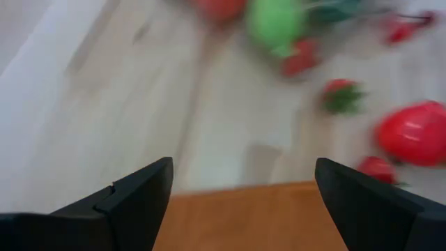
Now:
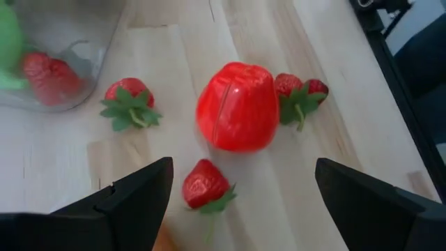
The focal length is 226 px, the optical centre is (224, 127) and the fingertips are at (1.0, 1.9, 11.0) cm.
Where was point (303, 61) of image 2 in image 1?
out of view
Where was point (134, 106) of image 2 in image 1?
[347, 96]
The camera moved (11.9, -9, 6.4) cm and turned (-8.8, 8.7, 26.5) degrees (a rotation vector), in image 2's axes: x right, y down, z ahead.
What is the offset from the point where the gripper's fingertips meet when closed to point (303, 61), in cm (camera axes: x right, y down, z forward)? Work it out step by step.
Match in image 1: out of view, so can't triangulate
Depth by eye ≈ 21.3 cm
Right of the camera = (x − centre x) × depth / focal length = (303 − 224) × 21.3 / 226 = 7.4 cm
Down from the camera = (y − centre y) × depth / focal length = (61 − 127) × 21.3 / 226 = -6.2 cm
From the fingertips = (right, down, depth) − fingertips = (7.4, -6.2, 21.3) − (1.0, 1.9, 11.0) = (6.4, -8.1, 10.3) cm
Between the fingers? no
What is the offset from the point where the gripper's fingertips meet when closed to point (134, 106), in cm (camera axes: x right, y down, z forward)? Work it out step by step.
Match in image 1: (347, 96)
Lens distortion: small
Without the rotation = (347, 96) rotated by (8.8, -8.7, -26.5) degrees = (278, 20)
Shift in x = 278 − 134 = 144 px
Pixels from centre = 278 − 224 = 54 px
Depth = (focal length × move right − pixels from centre × move ahead) / shift = (226 × 11.9 − 54 × 6.4) / 144 = (2689.4 − 345.6) / 144 = 2343.8 / 144 = 16.3 cm
Right of the camera = (x − centre x) × depth / focal length = (134 − 224) × 16.3 / 226 = -6.5 cm
Down from the camera = (y − centre y) × depth / focal length = (106 − 127) × 16.3 / 226 = -1.5 cm
From the fingertips = (right, down, depth) − fingertips = (-6.5, -1.5, 16.3) − (1.0, 1.9, 11.0) = (-7.5, -3.4, 5.3) cm
Between the fingers? no
